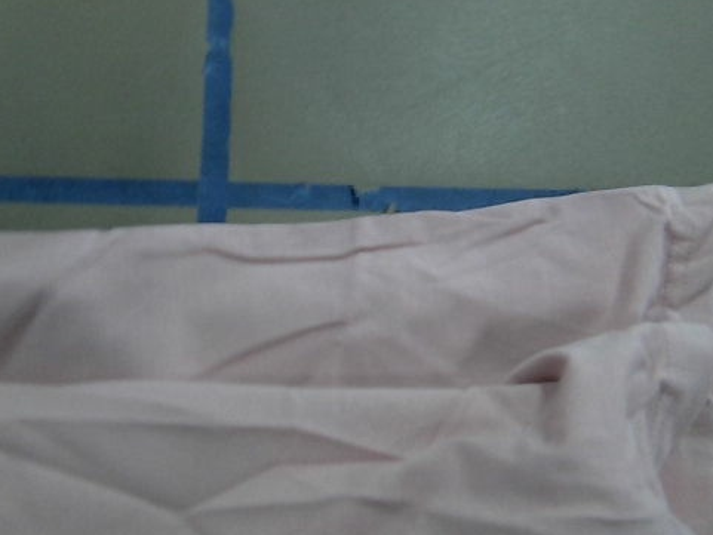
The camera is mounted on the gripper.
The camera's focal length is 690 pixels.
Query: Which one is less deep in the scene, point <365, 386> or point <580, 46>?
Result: The closer one is point <365, 386>.
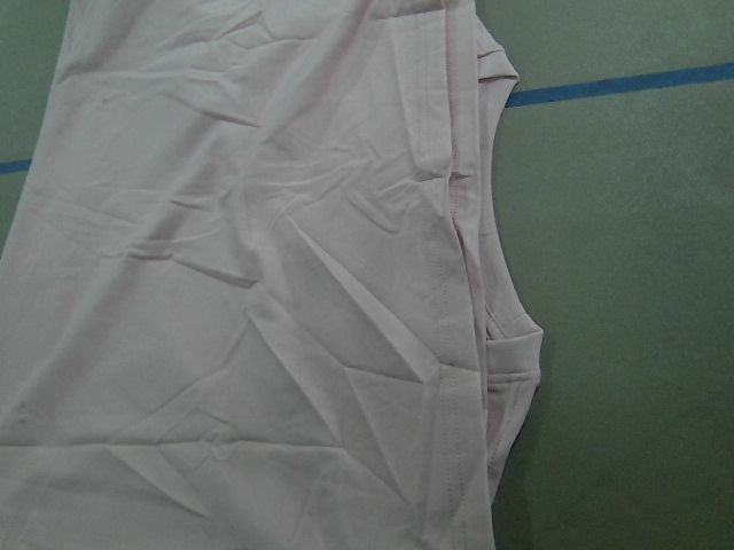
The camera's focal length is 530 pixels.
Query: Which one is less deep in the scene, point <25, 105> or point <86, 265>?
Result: The closer one is point <86, 265>.
